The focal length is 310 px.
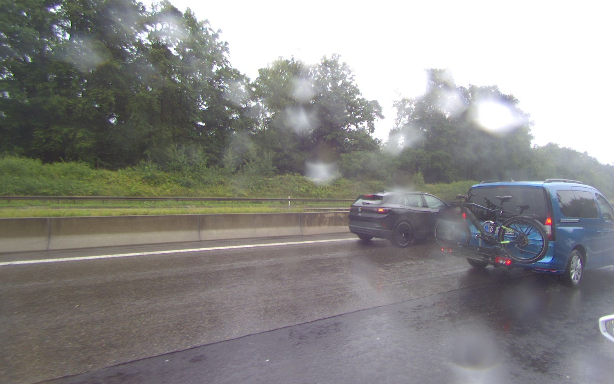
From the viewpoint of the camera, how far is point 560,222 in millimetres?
5101

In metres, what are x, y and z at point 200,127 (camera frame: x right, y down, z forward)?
(-17.33, -10.17, 49.99)

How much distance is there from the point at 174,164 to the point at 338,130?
82.3ft

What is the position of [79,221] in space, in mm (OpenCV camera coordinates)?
(-5840, 677, 8002)

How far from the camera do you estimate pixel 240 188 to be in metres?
36.8

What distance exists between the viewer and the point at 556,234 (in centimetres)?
494

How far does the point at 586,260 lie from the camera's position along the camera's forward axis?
5.83 meters

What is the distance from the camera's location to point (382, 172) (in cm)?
6066

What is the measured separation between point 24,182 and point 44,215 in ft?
85.9

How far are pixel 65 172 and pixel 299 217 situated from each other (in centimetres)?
2908

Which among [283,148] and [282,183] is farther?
[283,148]

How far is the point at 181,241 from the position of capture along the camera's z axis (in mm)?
9009

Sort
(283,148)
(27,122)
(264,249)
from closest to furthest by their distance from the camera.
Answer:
(264,249) < (27,122) < (283,148)

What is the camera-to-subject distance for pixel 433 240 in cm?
589

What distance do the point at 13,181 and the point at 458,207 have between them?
35.1m

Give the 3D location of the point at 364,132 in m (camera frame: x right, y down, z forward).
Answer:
(9.80, -10.67, 56.39)

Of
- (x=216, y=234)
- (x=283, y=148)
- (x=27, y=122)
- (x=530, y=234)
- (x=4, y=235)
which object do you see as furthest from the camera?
(x=283, y=148)

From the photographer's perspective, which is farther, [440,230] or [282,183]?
[282,183]

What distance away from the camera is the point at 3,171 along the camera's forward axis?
27.1 meters

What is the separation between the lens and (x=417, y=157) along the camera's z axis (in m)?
63.3

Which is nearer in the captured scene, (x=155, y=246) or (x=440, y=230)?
(x=440, y=230)

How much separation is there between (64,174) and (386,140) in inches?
2320

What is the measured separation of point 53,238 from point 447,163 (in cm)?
6981
